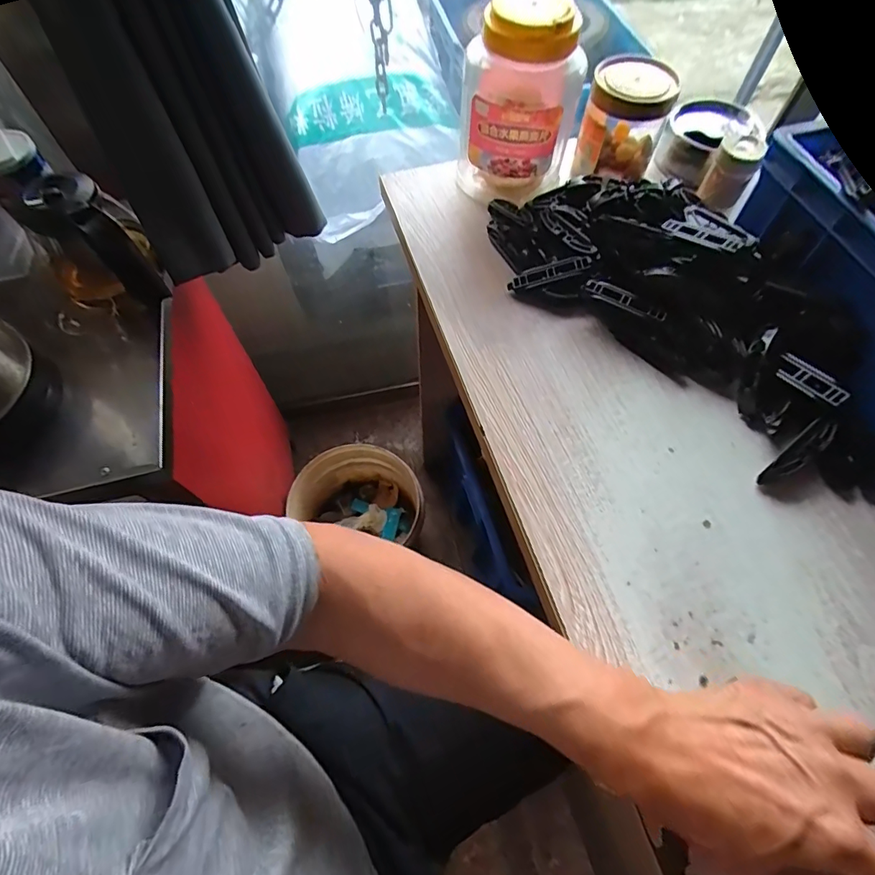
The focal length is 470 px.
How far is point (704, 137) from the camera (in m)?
0.52
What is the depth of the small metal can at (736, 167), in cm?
50.3
